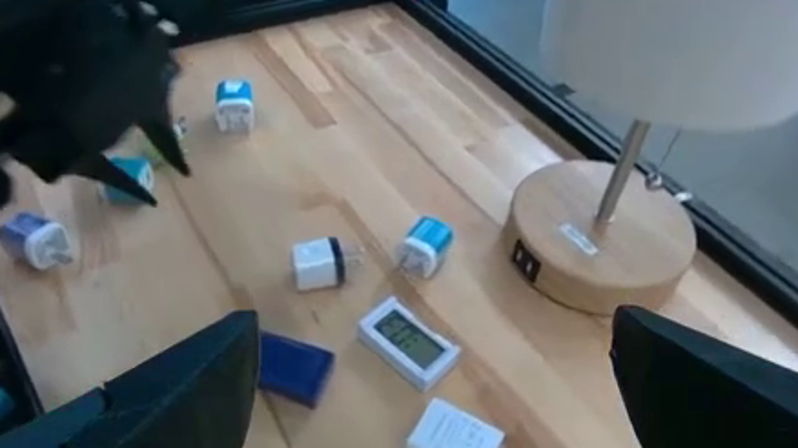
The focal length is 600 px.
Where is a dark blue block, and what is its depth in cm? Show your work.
Pixel: (294, 361)
Edge pixels: (282, 393), (299, 343)
Span in the image = √((299 − 282)² + (393 − 343)²) = 53 px
Actual span ≈ 3.3 cm
Distance = focal length × actual span / span in the image = 600 × 3.3 / 53 = 37.4 cm
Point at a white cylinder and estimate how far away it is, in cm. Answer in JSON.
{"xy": [707, 4], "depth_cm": 26.4}
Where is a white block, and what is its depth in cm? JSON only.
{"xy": [452, 445], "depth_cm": 33.3}
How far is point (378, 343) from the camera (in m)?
0.390
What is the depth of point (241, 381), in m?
0.095
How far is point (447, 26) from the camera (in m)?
0.695
